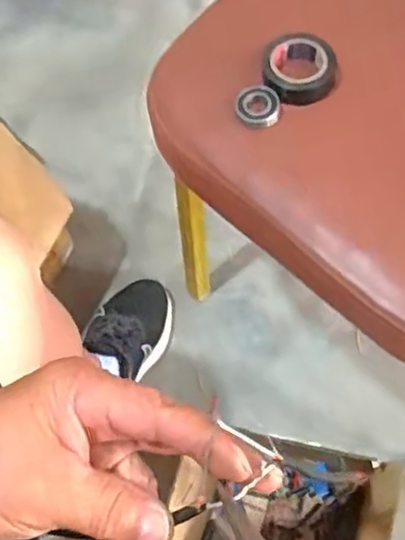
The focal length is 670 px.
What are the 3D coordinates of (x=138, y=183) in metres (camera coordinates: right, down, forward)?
(-0.094, -0.129, 1.066)

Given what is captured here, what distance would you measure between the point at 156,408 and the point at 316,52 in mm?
355

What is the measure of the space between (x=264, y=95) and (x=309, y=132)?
4.5 centimetres

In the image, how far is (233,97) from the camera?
551 mm

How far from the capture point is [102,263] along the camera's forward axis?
1064 mm

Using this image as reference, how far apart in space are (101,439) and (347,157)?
0.325 metres

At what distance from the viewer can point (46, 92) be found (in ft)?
3.631

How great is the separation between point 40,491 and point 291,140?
35.0 centimetres

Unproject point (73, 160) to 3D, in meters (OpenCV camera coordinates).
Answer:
(-0.190, -0.162, 1.069)

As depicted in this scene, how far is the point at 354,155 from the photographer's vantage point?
52.8 cm

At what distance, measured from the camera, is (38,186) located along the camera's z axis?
822 mm

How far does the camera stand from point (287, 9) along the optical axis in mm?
581

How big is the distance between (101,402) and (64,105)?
34.21 inches

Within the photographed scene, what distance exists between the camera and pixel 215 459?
0.906ft

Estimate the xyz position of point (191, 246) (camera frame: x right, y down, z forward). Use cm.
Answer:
(-1.1, -2.7, 85.4)

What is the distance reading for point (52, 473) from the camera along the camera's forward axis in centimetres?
27.3

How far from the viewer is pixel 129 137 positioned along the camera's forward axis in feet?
3.480
